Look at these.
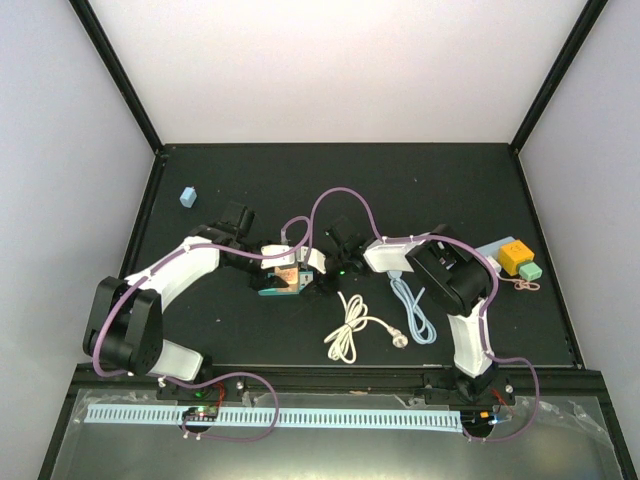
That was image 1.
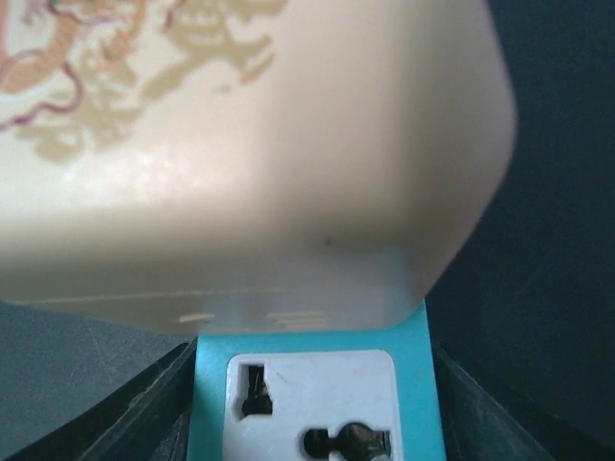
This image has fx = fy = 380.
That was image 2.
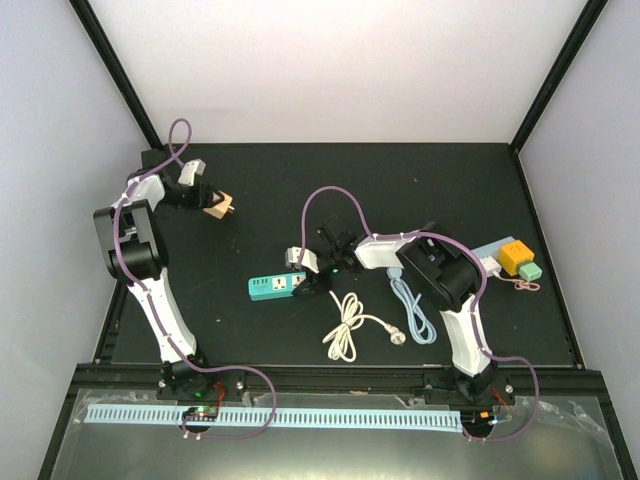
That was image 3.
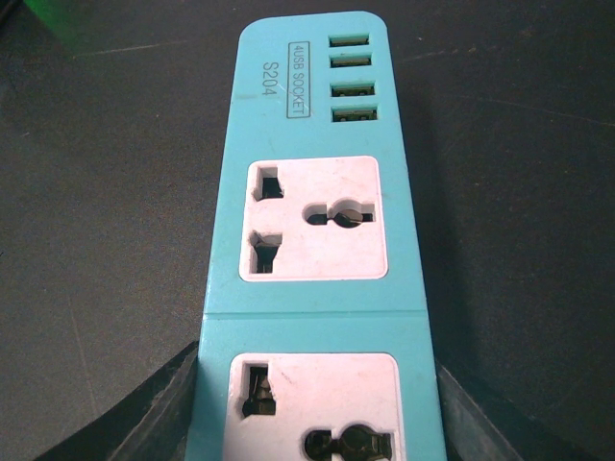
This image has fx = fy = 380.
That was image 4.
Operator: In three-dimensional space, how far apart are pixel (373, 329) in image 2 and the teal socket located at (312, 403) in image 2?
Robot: 0.020 m.
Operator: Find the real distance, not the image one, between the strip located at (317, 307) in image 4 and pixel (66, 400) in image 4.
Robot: 0.084 m.
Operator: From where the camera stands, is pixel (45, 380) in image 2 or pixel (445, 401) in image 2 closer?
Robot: Pixel (445, 401) in image 2.
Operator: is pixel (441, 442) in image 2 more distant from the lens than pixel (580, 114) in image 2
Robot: No.
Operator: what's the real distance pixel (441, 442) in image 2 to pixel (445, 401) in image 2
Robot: 0.008 m.
